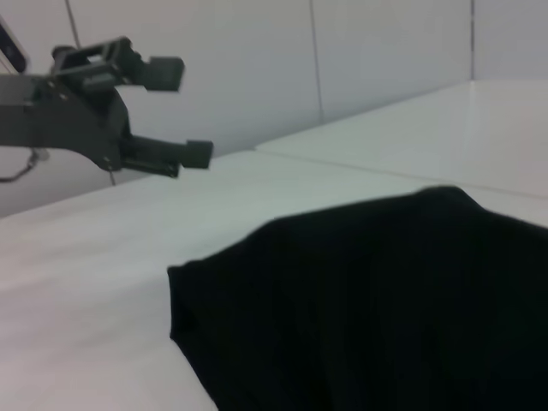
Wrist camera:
Out of pixel (148,292) and pixel (217,139), the one further from the camera is pixel (217,139).
Out of pixel (486,74) and pixel (322,186), the one further from the camera is pixel (486,74).
Out of pixel (409,20) and pixel (164,311), the one further from the camera is pixel (409,20).
From the lens, pixel (366,151) is about 70.6 cm away.
The segment joining pixel (322,186) and pixel (366,151) has a length of 14.9 cm.
Taking depth into account, pixel (164,311) and pixel (217,139) are 52.5 cm apart.
A straight line from pixel (486,74) to pixel (409,20) would be 21.4 cm long.
